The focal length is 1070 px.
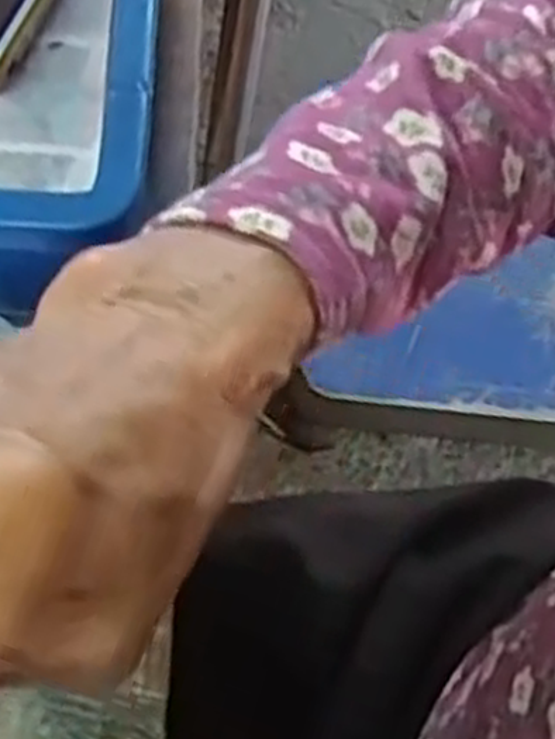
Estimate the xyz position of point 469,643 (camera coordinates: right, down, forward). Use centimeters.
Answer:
(7.1, 10.4, 41.6)

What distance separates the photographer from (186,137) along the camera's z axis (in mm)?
428

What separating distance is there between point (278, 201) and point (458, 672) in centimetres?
23.9

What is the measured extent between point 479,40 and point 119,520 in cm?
19.2

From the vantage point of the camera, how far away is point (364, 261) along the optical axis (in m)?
0.238

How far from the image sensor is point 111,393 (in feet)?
0.561

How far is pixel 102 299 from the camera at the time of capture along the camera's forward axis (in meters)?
0.203

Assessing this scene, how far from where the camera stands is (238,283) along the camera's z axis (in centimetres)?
21.3

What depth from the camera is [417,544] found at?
1.474ft

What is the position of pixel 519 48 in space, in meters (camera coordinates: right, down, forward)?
(0.061, -0.082, 0.287)

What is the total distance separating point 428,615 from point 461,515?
0.051m

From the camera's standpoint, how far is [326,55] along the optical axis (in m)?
1.548

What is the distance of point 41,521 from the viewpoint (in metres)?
0.138

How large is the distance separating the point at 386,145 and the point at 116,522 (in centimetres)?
13.7

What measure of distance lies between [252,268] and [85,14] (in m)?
0.274

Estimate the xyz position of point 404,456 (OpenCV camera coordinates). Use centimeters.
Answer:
(12.9, 9.1, 113.5)

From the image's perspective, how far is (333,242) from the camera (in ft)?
0.753

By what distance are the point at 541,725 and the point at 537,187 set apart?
0.139m
